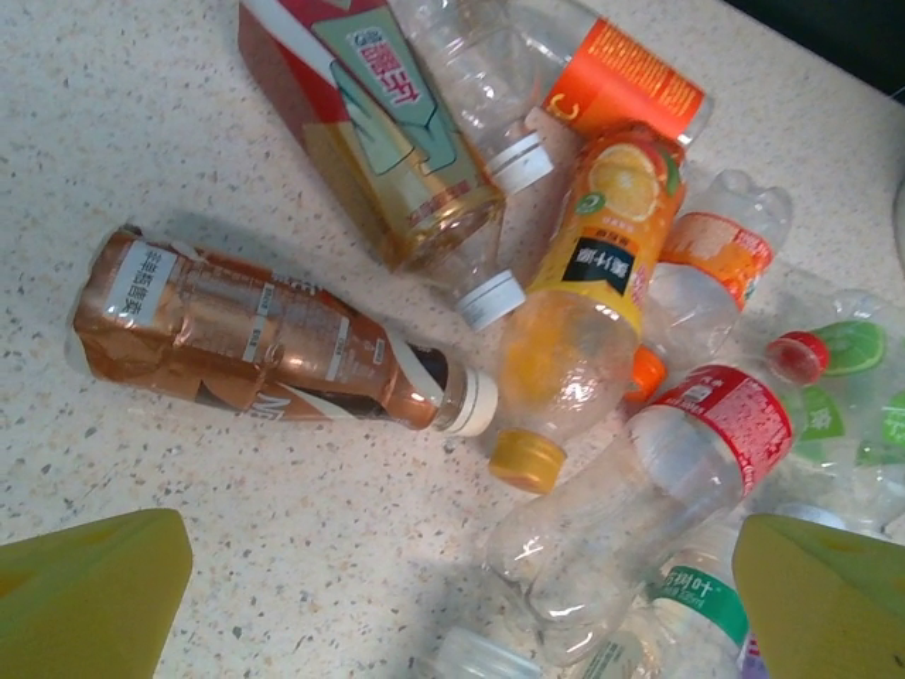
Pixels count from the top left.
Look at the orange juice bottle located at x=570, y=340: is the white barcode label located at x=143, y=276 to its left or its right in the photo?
left
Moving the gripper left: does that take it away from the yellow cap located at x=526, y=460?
yep
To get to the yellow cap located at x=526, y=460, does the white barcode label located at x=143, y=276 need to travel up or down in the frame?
down
